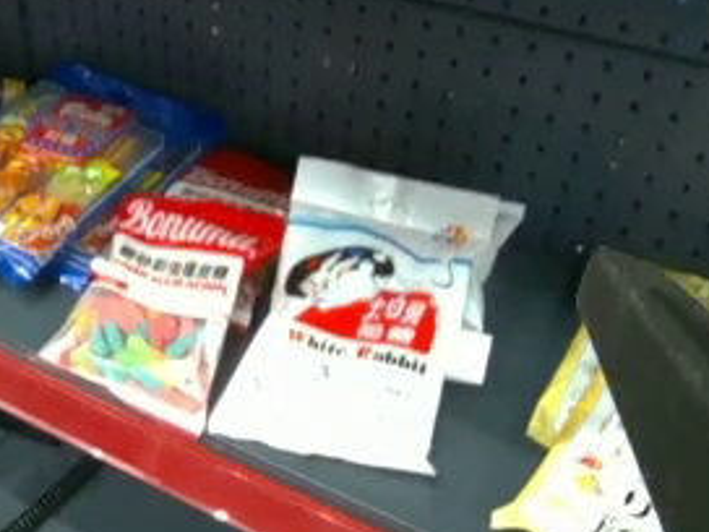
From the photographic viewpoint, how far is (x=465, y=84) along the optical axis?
2.162ft

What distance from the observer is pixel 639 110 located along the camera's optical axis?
2.061ft

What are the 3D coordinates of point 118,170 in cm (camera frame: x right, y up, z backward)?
(-19.0, 7.7, -67.0)

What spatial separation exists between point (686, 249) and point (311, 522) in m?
0.35

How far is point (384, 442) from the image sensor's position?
530mm

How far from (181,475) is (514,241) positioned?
336 millimetres

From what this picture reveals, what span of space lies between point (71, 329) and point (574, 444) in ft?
1.08

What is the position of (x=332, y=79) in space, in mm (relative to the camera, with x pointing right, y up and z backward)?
(-20, 147, -696)

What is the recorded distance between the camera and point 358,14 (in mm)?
655

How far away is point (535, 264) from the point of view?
0.70 meters

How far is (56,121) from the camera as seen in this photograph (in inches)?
27.52

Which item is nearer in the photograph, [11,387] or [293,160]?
[11,387]

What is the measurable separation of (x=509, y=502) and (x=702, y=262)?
0.26 meters

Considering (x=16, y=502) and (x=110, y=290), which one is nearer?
(x=110, y=290)

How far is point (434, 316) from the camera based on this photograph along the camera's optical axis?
1.864ft

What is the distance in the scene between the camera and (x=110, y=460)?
549mm

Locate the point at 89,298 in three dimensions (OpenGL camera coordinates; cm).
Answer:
(-18.6, -2.3, -58.0)

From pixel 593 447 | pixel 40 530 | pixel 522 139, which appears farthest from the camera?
pixel 40 530

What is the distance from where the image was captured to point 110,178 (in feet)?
2.17

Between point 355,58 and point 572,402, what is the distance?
0.986 ft

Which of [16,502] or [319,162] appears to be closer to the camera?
[319,162]

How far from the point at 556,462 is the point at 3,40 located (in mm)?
634

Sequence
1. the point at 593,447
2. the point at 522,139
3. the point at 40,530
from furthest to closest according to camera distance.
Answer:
the point at 40,530, the point at 522,139, the point at 593,447
